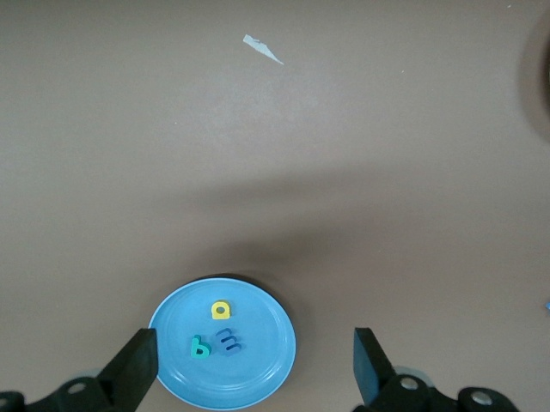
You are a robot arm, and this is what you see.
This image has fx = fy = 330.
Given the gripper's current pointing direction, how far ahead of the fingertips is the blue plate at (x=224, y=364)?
11.3 in
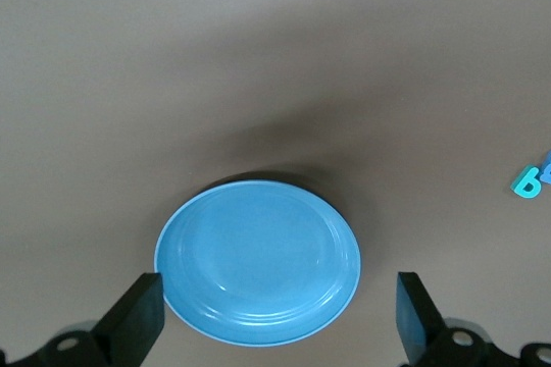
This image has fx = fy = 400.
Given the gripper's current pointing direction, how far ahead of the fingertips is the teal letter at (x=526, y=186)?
8.8 in
